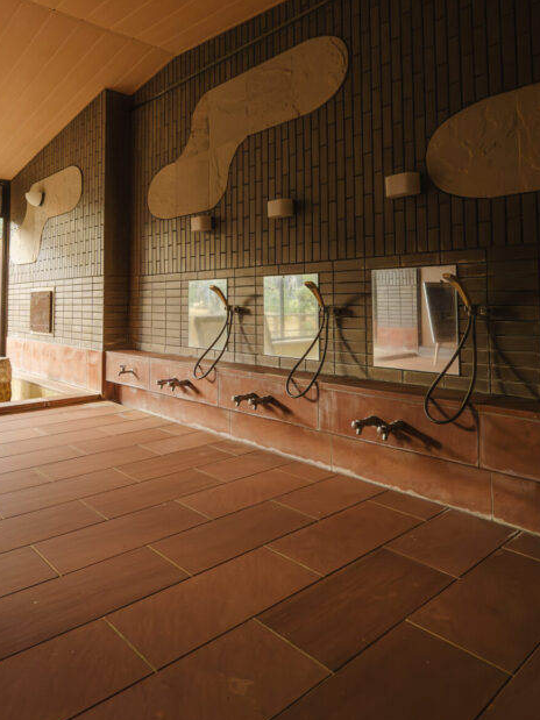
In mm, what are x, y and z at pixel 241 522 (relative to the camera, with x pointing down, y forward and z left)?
(633, 2347, 110)

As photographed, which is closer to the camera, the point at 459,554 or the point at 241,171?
the point at 459,554

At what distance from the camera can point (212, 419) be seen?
3808 mm

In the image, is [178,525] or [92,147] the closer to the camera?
[178,525]

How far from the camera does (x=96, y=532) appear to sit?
2283 mm

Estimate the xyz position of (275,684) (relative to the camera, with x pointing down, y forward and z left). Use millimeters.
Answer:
(754, 1450, -17)

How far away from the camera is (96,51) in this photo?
413 centimetres

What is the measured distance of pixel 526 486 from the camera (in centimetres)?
220

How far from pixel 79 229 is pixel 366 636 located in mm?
4679

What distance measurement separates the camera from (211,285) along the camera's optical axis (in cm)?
399

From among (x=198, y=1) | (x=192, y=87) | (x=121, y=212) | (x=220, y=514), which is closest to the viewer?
(x=220, y=514)

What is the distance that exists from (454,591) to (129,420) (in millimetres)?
2889

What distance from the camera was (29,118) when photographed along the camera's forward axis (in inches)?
204

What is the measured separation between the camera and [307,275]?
327cm

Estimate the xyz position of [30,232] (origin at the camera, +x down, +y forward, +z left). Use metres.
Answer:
(-1.51, 6.22, 2.76)

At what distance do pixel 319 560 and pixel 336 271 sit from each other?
1618 mm

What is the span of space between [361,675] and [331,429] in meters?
1.54

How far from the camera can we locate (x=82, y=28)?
382 centimetres

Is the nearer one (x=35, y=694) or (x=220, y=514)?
(x=35, y=694)

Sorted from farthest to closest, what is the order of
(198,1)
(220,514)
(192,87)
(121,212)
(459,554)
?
(121,212) > (192,87) > (198,1) > (220,514) > (459,554)

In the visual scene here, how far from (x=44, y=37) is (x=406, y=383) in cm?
372

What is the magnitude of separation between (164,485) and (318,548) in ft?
3.16

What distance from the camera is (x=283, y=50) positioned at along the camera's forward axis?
3.32 m
